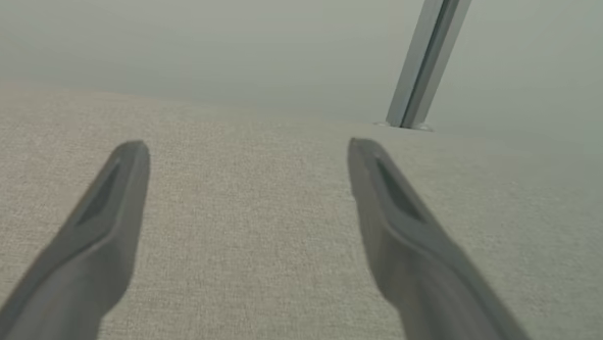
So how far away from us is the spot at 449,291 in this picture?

72 millimetres

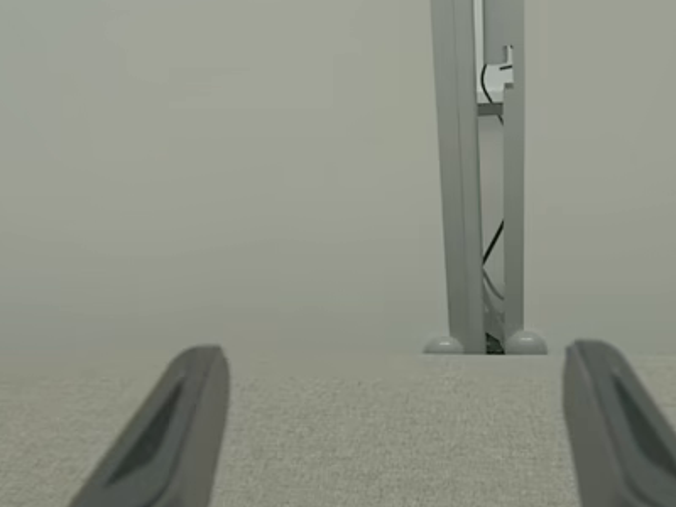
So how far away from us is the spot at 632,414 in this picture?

91 millimetres

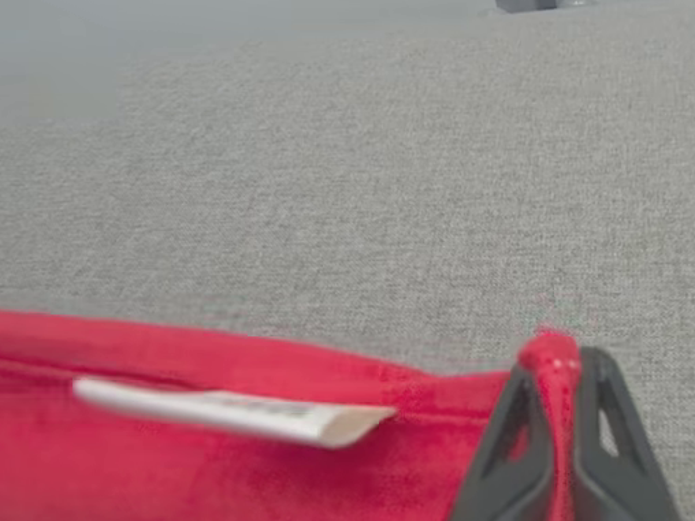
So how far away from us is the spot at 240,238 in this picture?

233 millimetres

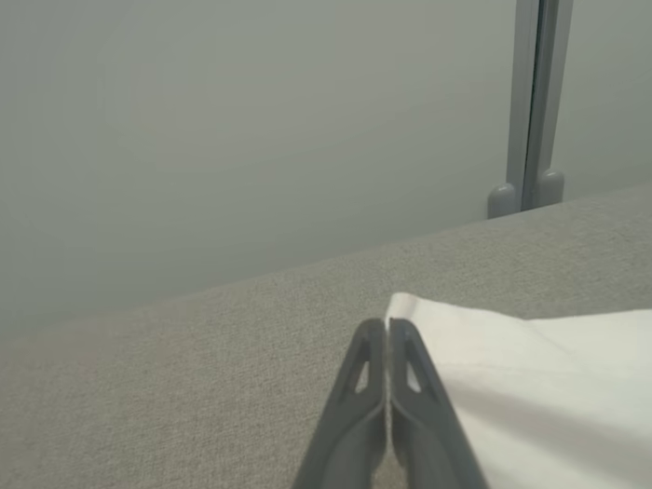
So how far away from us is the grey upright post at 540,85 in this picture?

546 millimetres

